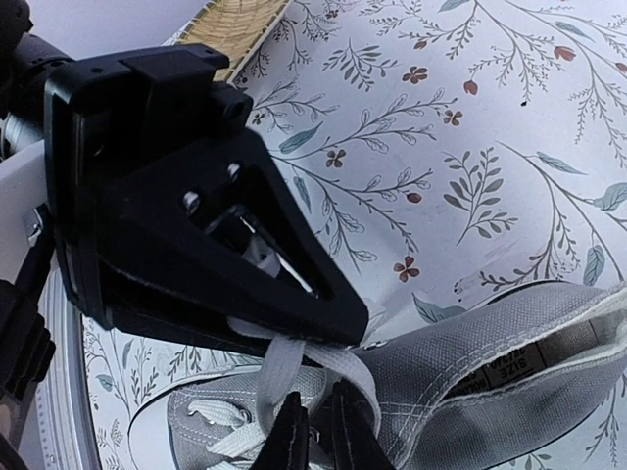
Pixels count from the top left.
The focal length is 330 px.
One statement says the grey shoe near column 480, row 387 is right of the image centre; another says it is left. Which should be accepted, the first or the second?

the first

Mirror this picture across its horizontal midline: is the grey shoe near column 480, row 387 now left or right of centre?

right

